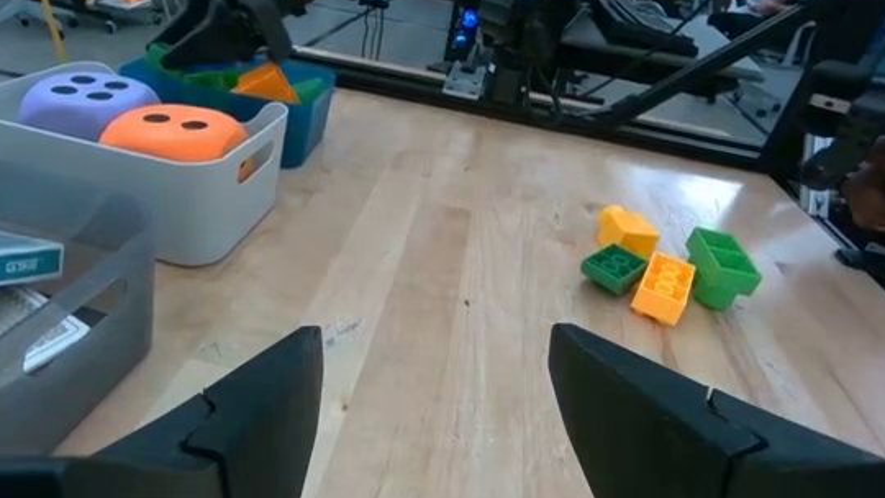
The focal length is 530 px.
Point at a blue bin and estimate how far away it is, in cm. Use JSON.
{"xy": [308, 115], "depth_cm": 49.2}
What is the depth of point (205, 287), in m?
0.358
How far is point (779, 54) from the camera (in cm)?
72.3
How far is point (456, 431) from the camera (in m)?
0.289
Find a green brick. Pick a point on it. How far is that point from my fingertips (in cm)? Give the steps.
Where the fingertips would meet: at (434, 341), depth ~ 11.0 cm
Green brick: at (612, 267), depth ~ 41.0 cm
Ahead = object depth - fingertip depth = 41.0 - 11.0 = 30.0 cm
Right of the fingertips ~ 16.6 cm
Down from the fingertips ~ -0.4 cm
Straight-line distance = sqrt(ahead**2 + right**2 + down**2) = sqrt(30.0**2 + 16.6**2 + (-0.4)**2) = 34.3 cm
